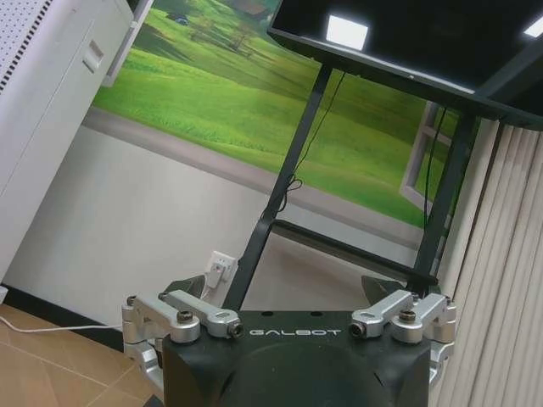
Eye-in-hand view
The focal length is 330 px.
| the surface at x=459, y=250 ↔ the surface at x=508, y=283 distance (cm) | 17.8 |
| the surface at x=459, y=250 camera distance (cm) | 105.8 |
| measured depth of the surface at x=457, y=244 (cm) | 106.2 |
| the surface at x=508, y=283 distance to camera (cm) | 103.7 |
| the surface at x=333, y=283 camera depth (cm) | 117.1 |
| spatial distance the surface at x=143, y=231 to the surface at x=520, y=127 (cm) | 130.4 |
